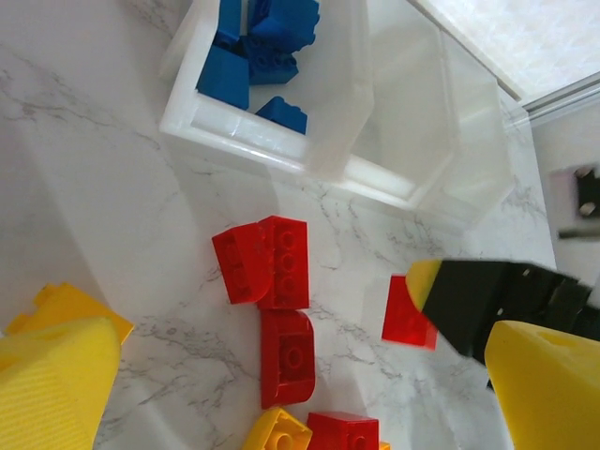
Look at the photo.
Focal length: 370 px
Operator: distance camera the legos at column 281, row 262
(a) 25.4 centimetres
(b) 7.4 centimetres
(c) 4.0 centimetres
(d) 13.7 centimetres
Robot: (a)
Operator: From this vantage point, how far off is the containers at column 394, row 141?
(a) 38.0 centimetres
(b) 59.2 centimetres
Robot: (a)
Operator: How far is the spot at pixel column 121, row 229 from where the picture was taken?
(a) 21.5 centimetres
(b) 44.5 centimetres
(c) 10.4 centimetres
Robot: (a)
